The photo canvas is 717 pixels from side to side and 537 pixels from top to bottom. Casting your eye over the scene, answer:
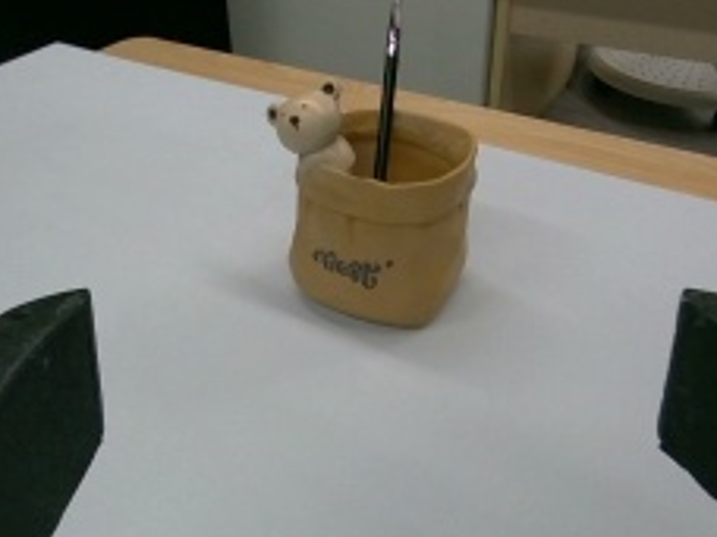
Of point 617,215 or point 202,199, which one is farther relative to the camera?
point 202,199

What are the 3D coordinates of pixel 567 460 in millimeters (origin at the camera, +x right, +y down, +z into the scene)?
(77, 71, 257)

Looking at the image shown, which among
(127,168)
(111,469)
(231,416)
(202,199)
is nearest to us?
(111,469)

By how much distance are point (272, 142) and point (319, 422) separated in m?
0.250

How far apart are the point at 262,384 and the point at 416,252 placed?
8.6cm

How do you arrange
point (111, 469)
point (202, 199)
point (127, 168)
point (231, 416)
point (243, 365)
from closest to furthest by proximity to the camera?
point (111, 469)
point (231, 416)
point (243, 365)
point (202, 199)
point (127, 168)

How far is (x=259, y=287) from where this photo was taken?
34.2 cm

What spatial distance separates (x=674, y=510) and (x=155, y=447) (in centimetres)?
19.0

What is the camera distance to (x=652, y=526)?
9.24 inches

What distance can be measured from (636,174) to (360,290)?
0.817 feet

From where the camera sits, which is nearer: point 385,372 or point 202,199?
point 385,372

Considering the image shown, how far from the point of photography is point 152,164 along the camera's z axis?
448mm

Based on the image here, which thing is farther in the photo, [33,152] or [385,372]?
[33,152]

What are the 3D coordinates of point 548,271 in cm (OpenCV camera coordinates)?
(9.5, 0.2, 35.0)

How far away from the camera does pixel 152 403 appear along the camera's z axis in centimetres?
28.1

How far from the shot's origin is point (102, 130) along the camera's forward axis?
1.620 feet

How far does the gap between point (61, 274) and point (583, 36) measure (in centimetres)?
132.5

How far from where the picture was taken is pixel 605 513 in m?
0.238

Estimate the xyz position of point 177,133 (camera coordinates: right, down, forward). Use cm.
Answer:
(-13.0, -9.7, 48.5)

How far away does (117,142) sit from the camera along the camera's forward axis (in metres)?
0.475

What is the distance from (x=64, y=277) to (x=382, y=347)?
17.4cm

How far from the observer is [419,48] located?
1585 millimetres

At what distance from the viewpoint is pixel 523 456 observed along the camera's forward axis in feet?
0.846
